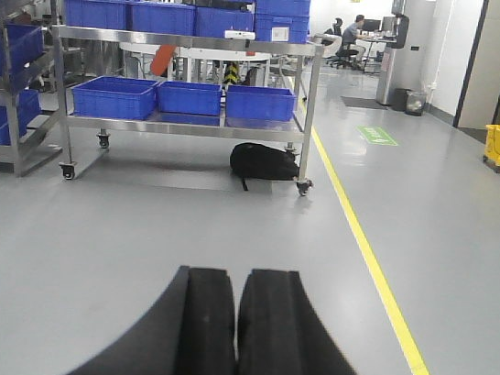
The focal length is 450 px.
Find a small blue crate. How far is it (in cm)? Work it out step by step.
Location: (108, 96)
Opposite edges: (73, 96), (155, 99)
Apparent size = √((155 − 73)² + (99 − 96)²) = 82 px
True size ≈ 48.0 cm
Depth = focal length × true size / apparent size = 450 × 48.0 / 82 = 263.4 cm
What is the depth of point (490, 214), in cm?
265.9
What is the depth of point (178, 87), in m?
3.034
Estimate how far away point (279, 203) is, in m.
2.569
